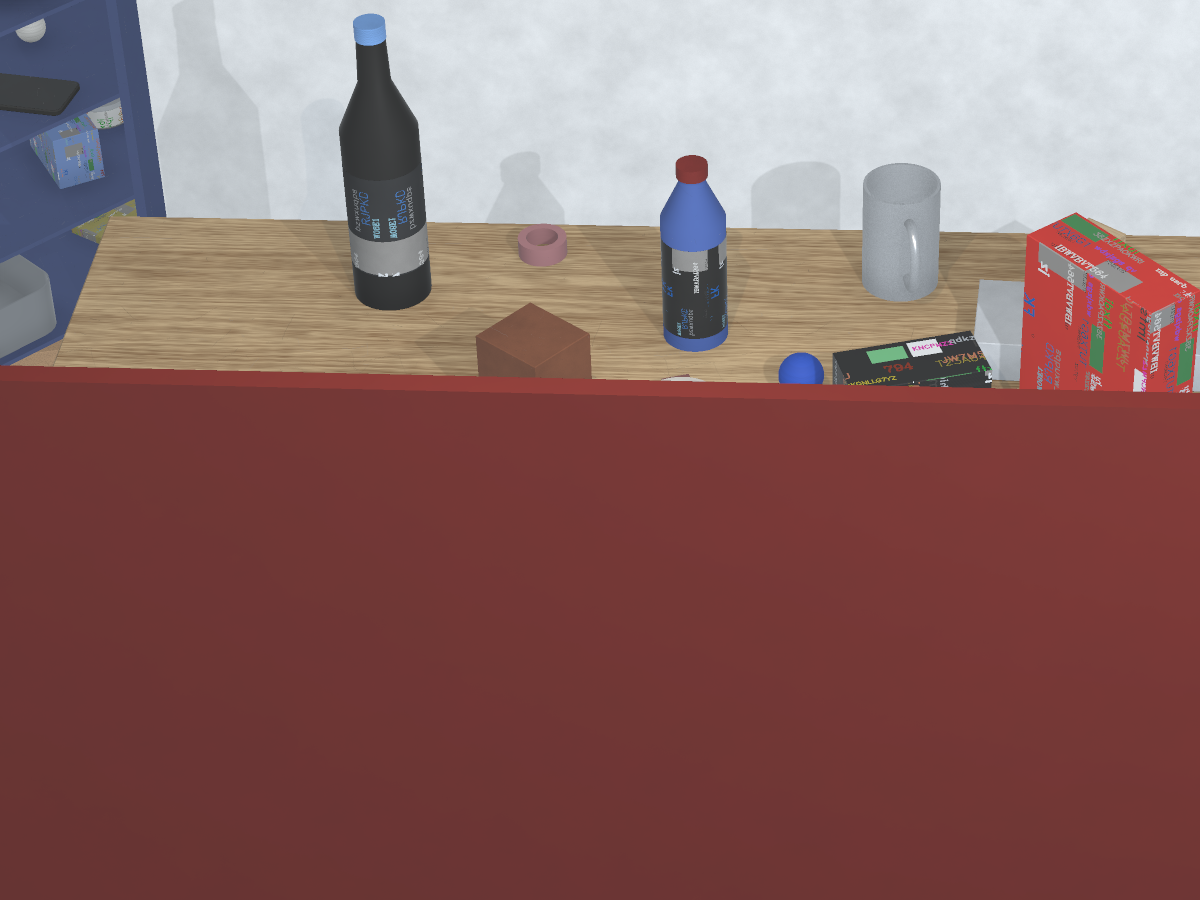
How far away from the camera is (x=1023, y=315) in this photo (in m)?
2.954

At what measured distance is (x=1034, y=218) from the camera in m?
3.553

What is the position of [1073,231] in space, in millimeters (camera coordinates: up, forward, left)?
(194, 2903, -420)

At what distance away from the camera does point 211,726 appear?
269.5 centimetres

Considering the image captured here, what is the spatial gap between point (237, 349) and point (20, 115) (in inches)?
44.15

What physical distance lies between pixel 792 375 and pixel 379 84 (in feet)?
1.556

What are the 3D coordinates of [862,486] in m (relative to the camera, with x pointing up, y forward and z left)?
(-0.028, 2.483, -0.199)

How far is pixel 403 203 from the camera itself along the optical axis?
10.272 feet

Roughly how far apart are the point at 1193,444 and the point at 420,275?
3.258ft

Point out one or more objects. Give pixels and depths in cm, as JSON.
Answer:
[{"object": "mug", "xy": [900, 231], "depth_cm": 312.9}, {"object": "box", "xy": [1103, 315], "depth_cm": 285.5}]

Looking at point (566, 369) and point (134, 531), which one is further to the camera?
point (566, 369)

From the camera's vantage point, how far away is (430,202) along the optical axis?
361.2 centimetres

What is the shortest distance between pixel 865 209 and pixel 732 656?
69.1 centimetres

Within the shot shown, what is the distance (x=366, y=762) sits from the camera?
2704mm

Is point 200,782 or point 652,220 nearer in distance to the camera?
point 200,782

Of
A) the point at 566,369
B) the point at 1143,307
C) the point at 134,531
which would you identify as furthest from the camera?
the point at 566,369

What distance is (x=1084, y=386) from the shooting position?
2919 mm

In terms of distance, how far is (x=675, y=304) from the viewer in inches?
122.00
